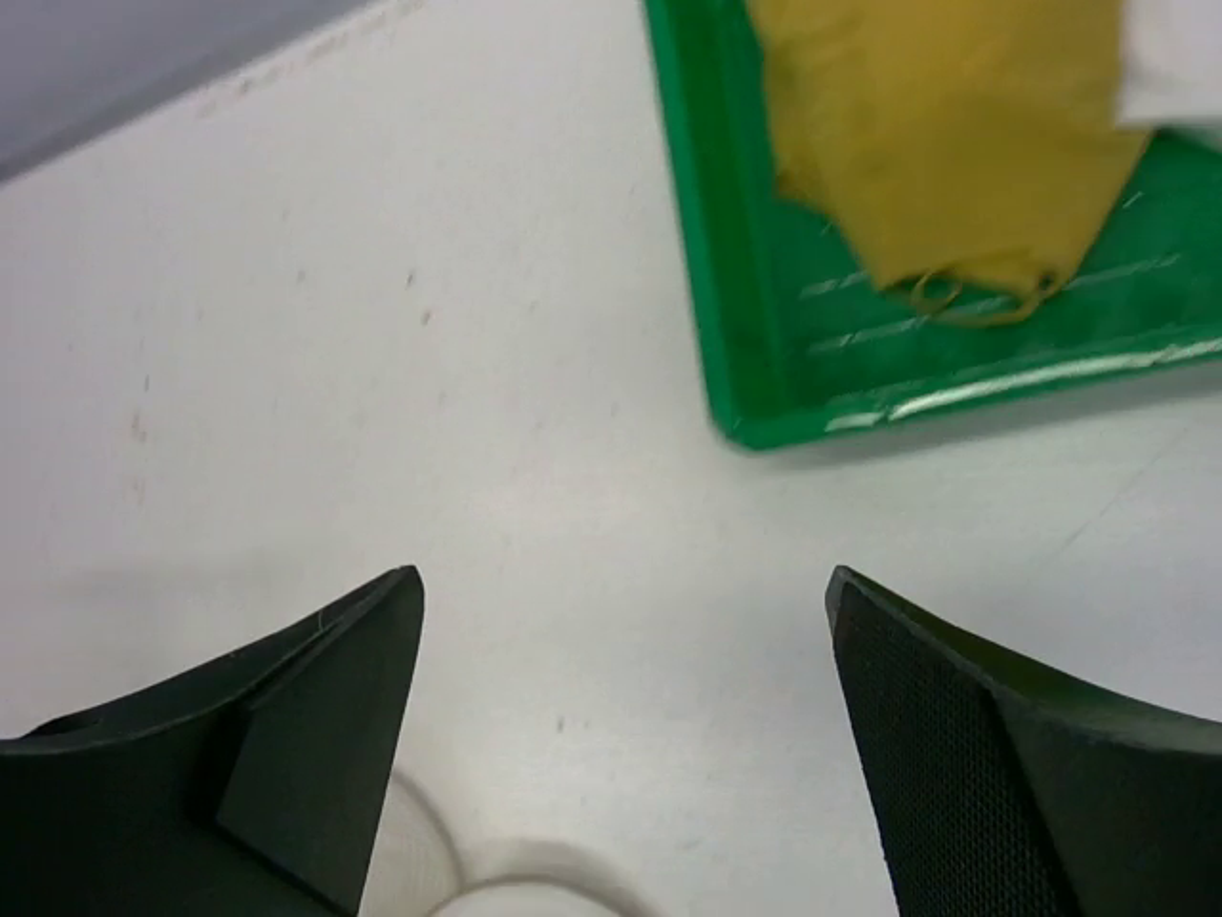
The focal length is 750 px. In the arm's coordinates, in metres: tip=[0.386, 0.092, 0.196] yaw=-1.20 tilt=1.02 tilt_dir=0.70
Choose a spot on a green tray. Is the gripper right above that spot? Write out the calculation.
Green tray: pixel (812, 358)
Spot straight below the gripper: (831, 538)
Gap right in the picture ≈ -0.005 m
Gap up in the picture ≈ 0.077 m
Picture right, in the arm's axes = (cos(yaw), sin(yaw)) = (cos(-1.20), sin(-1.20)) = (0.362, -0.932)
Picture up, in the arm's axes = (-sin(yaw), cos(yaw)) = (0.932, 0.362)
Move = gap right × picture right + gap up × picture up = -0.005 × (0.362, -0.932) + 0.077 × (0.932, 0.362) = (0.070, 0.033) m
Target = tip + move = (0.386, 0.092) + (0.070, 0.033) = (0.456, 0.125) m
Distance to move = √(0.070² + 0.033²) = 0.077 m
Lined up (within 0.02 m)? 0.077 ≥ 0.02, so no
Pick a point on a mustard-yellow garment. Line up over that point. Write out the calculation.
Mustard-yellow garment: pixel (944, 125)
Spot straight below the gripper: (831, 538)
Gap right in the picture ≈ 0.053 m
Gap up in the picture ≈ 0.149 m
Picture right, in the arm's axes = (cos(yaw), sin(yaw)) = (cos(-1.20), sin(-1.20)) = (0.362, -0.932)
Picture up, in the arm's axes = (-sin(yaw), cos(yaw)) = (0.932, 0.362)
Move = gap right × picture right + gap up × picture up = 0.053 × (0.362, -0.932) + 0.149 × (0.932, 0.362) = (0.158, 0.005) m
Target = tip + move = (0.386, 0.092) + (0.158, 0.005) = (0.544, 0.097) m
Distance to move = √(0.158² + 0.005²) = 0.158 m
Lined up to begin with (within 0.02 m)? 0.158 ≥ 0.02, so no
